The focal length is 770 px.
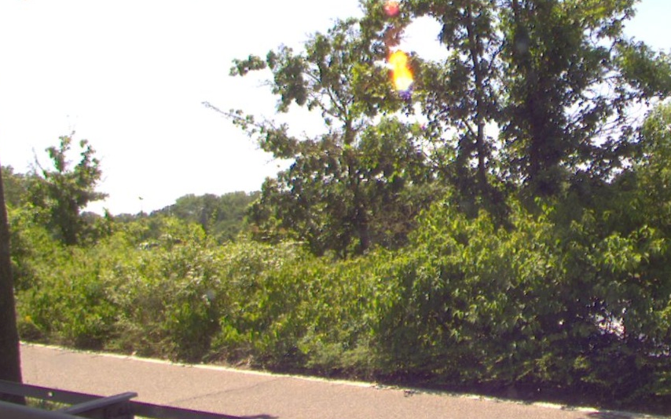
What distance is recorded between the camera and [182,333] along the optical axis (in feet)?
31.7

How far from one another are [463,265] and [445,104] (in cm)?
323

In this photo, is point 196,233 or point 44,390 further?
point 196,233

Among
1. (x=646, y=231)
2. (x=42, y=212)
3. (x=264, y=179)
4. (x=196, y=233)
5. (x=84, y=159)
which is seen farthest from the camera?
(x=84, y=159)

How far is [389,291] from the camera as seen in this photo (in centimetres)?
741

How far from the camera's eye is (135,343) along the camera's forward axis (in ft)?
32.9

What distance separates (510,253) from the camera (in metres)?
6.69

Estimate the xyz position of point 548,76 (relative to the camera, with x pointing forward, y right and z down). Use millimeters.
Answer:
(8605, 2429, -1465)

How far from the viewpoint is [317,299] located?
8.44 metres

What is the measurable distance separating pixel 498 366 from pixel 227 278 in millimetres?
4209

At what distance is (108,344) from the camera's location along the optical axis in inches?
402

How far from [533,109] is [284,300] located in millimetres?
3585

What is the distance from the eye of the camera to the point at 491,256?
6.68m

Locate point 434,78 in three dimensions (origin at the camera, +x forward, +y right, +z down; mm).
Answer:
(9007, 1170, -1467)

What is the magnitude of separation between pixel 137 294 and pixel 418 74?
4.61 m

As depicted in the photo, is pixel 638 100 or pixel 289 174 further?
pixel 289 174

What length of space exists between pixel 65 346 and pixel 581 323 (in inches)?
287

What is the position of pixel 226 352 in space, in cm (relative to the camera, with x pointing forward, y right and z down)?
(901, -121, 158)

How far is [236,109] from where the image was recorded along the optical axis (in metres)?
17.3

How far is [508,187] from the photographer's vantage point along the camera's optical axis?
9742mm

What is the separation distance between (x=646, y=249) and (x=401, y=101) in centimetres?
408

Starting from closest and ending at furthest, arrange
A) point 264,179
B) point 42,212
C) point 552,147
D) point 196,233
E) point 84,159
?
point 552,147 < point 196,233 < point 264,179 < point 42,212 < point 84,159
